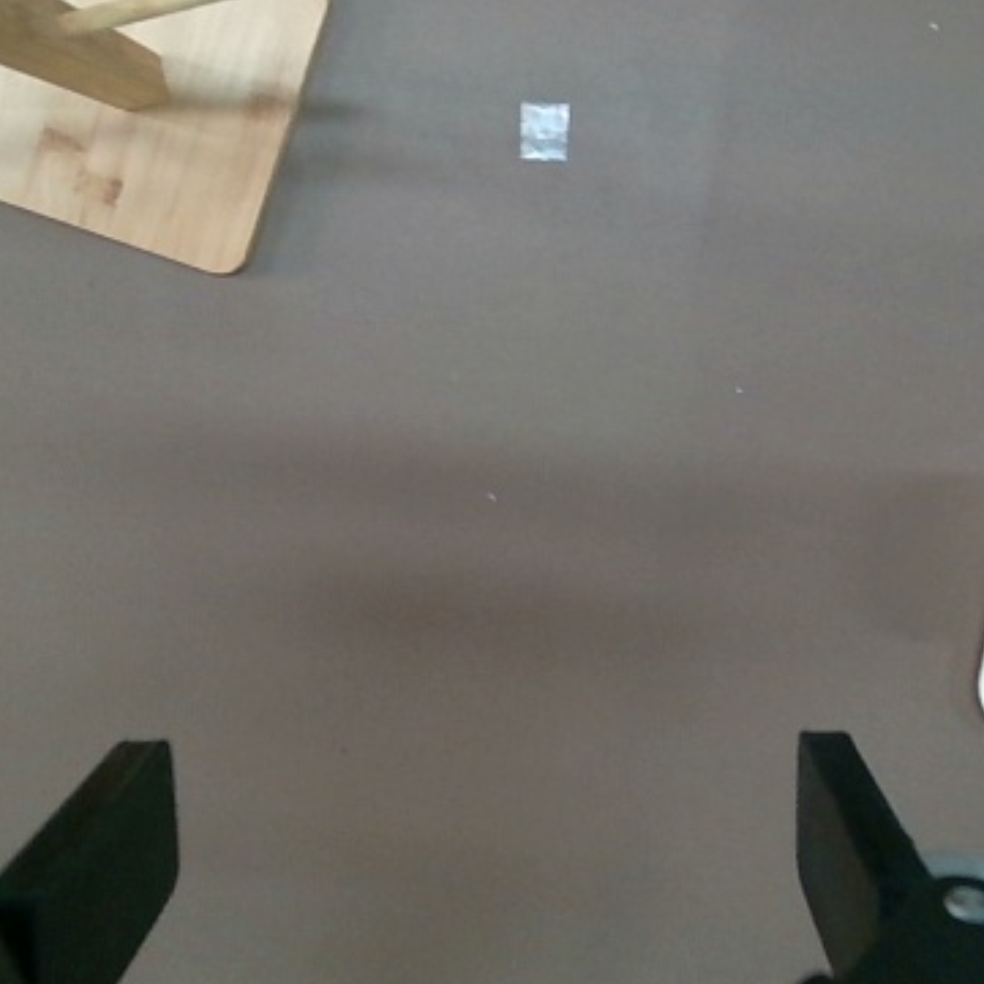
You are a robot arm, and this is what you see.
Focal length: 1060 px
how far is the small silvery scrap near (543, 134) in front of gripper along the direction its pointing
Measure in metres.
0.409 m
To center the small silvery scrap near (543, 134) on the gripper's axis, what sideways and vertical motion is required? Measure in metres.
0.001 m right, then 0.146 m up
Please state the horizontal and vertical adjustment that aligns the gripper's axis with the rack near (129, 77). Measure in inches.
7.5 in left, then 6.5 in up
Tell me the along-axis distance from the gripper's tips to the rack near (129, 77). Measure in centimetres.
33.9 cm
